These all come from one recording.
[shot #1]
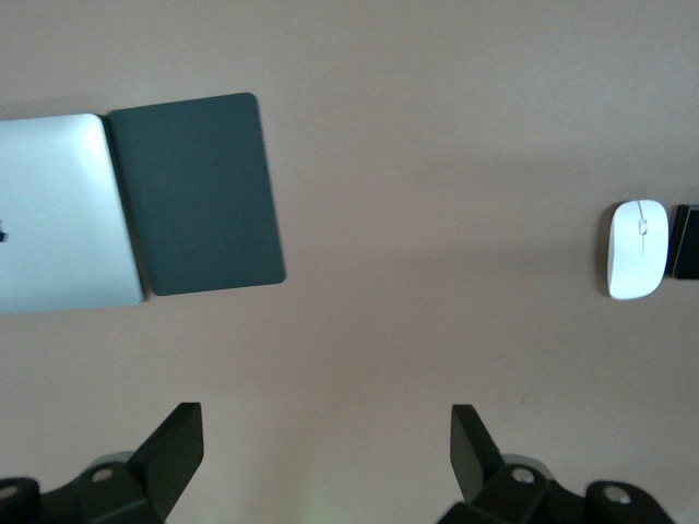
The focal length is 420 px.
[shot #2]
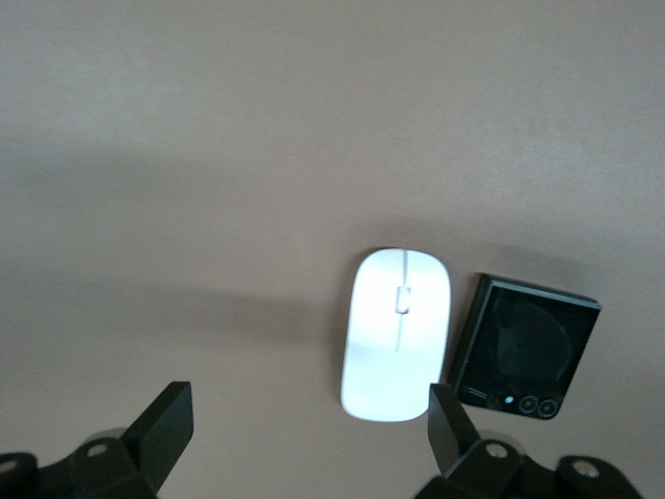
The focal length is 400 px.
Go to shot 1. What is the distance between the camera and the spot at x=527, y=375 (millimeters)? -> 525
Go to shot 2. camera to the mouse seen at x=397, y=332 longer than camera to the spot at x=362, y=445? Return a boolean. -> False
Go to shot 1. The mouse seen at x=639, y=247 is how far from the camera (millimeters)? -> 452
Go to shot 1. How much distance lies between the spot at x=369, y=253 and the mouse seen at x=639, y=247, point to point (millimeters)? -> 291
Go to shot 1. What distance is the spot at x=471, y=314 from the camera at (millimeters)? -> 502
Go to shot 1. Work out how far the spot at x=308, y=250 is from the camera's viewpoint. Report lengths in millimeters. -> 481
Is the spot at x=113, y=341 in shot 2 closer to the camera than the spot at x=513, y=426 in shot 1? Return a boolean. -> True
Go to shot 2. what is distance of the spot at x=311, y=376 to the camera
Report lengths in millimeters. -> 259
